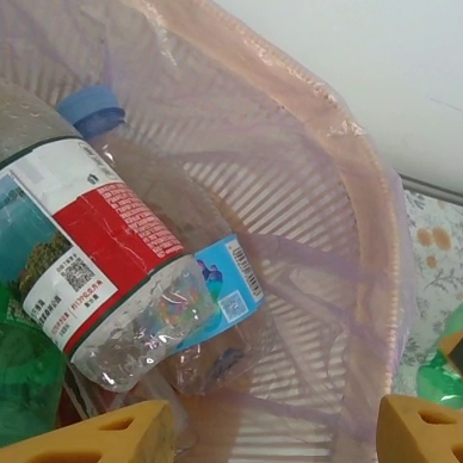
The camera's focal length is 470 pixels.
In this image, would the blue cap at (x=94, y=111) be right or left of the bin at (x=283, y=460)?
Left
If the robot picked up the bin at (x=283, y=460) and carried it over to the blue cap at (x=94, y=111), would it move up or down in the image?
Up
